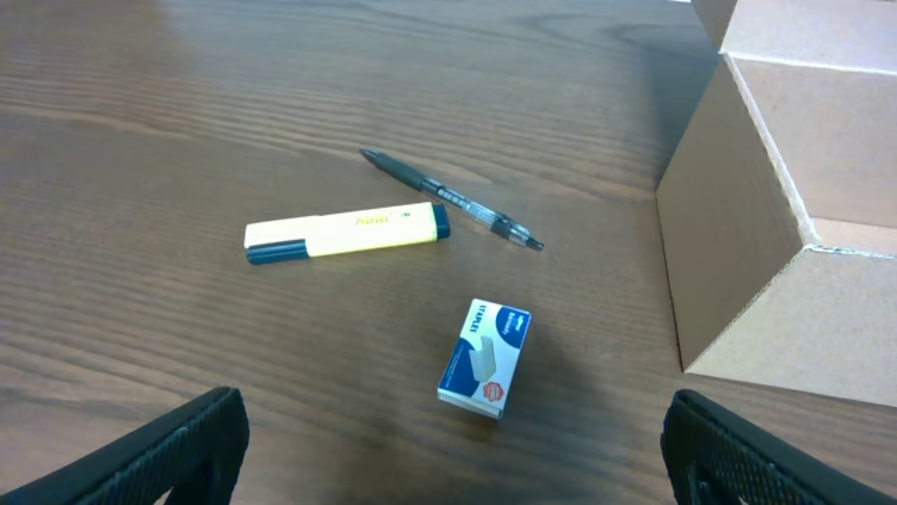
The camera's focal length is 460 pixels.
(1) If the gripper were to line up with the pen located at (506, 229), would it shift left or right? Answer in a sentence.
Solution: The lateral correction needed for the pen located at (506, 229) is to the right.
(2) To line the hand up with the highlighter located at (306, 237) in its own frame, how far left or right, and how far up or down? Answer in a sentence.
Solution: Aligning the claw with the highlighter located at (306, 237) in the tool frame takes 8.2cm to the left and 3.4cm down.
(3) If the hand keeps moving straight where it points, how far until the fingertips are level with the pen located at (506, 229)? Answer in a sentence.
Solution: Looking down the gripper's axis, the fingertips are behind the pen located at (506, 229) by 18.4cm.
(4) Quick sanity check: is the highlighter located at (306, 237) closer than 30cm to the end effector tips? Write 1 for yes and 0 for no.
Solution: 1
